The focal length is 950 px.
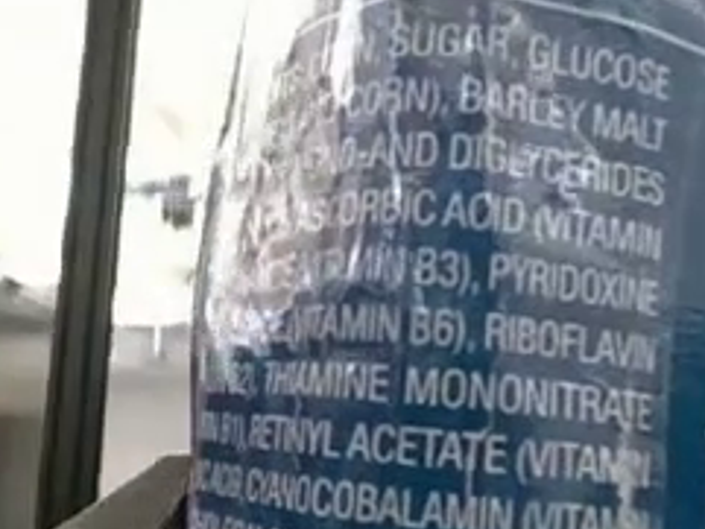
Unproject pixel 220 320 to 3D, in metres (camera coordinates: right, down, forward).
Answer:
(-0.012, 0.005, 0.082)

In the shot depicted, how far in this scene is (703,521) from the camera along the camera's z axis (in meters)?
0.074

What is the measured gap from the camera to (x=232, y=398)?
7.9 centimetres

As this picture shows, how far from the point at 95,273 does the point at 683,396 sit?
0.699 metres

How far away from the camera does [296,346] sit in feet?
0.249

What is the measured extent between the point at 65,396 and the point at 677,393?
683 mm

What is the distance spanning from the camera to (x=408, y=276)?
2.89 inches

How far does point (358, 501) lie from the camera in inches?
2.81

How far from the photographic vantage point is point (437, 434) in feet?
0.233

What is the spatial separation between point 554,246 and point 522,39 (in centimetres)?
1.7

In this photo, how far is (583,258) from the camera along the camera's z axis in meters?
0.074

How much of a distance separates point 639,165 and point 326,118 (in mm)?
25

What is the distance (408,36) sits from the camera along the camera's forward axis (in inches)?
3.05

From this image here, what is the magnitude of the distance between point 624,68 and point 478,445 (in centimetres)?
3.2

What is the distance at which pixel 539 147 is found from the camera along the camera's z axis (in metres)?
0.075

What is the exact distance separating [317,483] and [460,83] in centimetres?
3.3

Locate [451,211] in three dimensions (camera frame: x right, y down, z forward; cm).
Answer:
(0.8, -0.4, 7.4)

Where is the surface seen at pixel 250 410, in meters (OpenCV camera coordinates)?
(-0.009, 0.012, 0.077)
